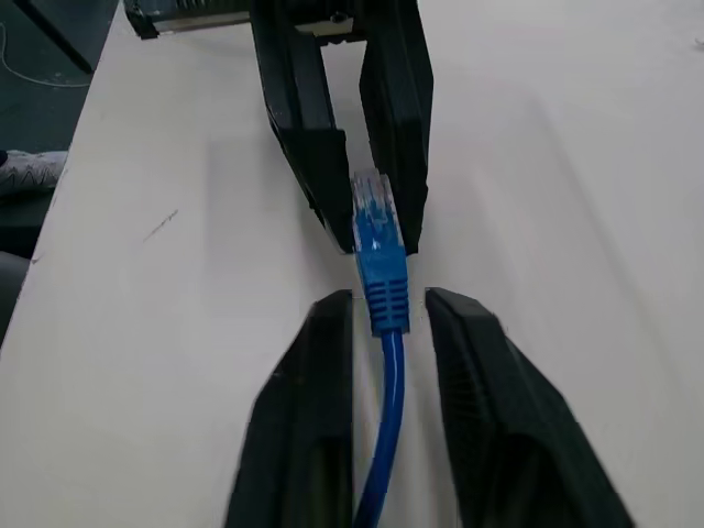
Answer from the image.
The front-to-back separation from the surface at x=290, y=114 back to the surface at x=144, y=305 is 5 centimeters.
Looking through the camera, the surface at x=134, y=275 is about 16 centimeters away.
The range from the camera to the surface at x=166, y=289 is 16 centimeters.
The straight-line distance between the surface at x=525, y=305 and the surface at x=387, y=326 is 9 centimeters.
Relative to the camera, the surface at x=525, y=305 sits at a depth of 17 centimeters.
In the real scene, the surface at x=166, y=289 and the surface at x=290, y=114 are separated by 9 centimeters, point to point.
